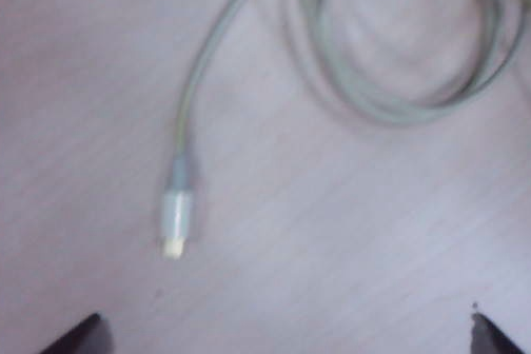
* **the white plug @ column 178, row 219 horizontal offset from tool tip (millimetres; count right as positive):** -47
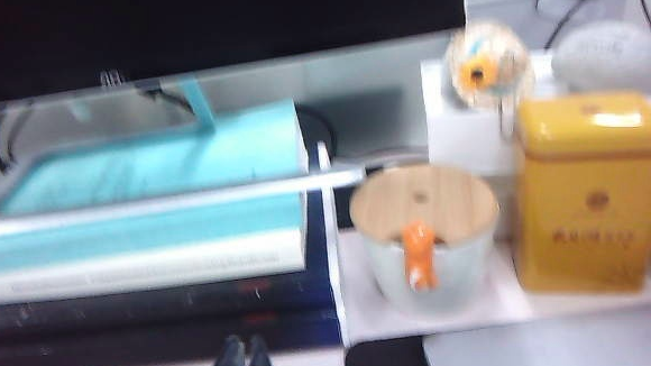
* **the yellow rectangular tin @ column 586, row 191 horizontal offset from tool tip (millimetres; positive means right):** 193
